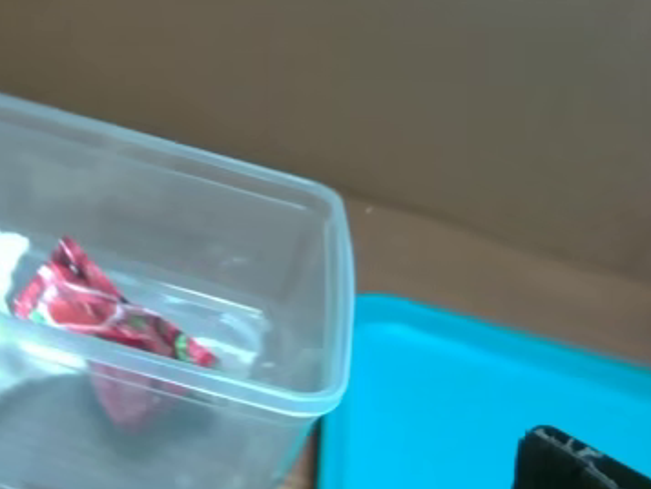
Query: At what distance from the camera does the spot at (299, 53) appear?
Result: The camera is 57.4 centimeters from the spot at (299, 53).
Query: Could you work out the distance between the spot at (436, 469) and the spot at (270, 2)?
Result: That's roughly 42.7 centimeters.
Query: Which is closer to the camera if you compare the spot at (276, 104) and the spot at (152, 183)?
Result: Looks like the spot at (152, 183).
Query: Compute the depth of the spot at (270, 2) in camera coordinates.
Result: I'd say 55.2 centimeters.
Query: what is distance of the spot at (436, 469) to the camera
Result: The camera is 33.2 centimeters from the spot at (436, 469).
